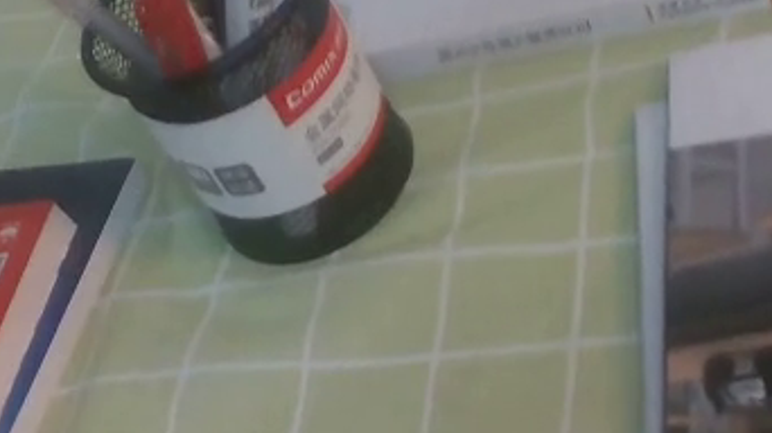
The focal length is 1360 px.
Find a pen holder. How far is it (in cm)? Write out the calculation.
Position in the image: (285, 136)
Opposite edges: (172, 160), (366, 63)
Apparent size = √((366 - 172)² + (160 - 63)²) = 217 px
Real size ≈ 7.7 cm
Depth = focal length × real size / apparent size = 1360 × 7.7 / 217 = 48.3 cm
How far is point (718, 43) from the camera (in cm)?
48.0
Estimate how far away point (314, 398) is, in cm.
46.0
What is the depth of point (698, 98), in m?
0.467
